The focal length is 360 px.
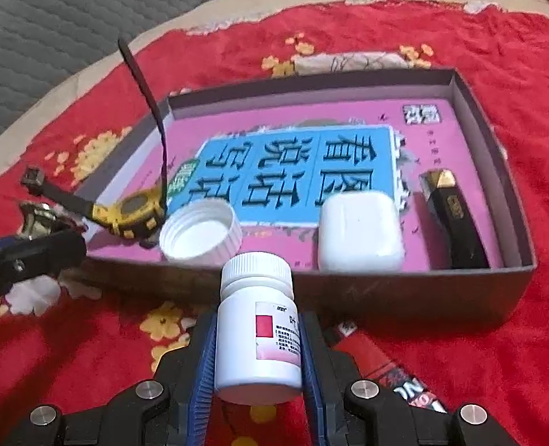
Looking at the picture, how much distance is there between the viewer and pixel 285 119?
0.322m

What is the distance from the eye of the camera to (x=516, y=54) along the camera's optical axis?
1.116 feet

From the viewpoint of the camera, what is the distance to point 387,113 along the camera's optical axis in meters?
0.292

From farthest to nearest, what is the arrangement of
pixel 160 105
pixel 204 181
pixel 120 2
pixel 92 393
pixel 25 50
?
pixel 120 2
pixel 25 50
pixel 160 105
pixel 204 181
pixel 92 393

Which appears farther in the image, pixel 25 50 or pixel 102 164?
pixel 25 50

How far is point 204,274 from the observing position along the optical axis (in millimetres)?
173

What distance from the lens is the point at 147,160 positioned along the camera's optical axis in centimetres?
32.9

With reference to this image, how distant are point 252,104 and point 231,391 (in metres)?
0.304

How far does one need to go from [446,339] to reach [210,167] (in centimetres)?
21.8

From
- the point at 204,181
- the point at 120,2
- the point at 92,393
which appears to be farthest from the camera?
the point at 120,2

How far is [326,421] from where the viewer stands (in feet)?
0.230

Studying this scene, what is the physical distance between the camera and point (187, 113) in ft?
1.220

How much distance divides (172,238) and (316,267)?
0.092 meters

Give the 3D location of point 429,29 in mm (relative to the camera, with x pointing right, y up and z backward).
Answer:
(237, 292, -448)

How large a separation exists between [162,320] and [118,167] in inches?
6.60

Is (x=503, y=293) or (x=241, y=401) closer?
(x=241, y=401)

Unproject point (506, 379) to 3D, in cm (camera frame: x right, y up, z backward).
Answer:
(10.7, -7.0, -12.7)

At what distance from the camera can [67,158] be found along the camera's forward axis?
14.80 inches

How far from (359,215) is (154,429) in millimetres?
147

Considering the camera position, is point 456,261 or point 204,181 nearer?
point 456,261

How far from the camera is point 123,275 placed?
0.653ft

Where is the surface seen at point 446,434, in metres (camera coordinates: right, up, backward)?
(0.040, -0.048, -0.065)

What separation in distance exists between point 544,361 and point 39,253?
241mm
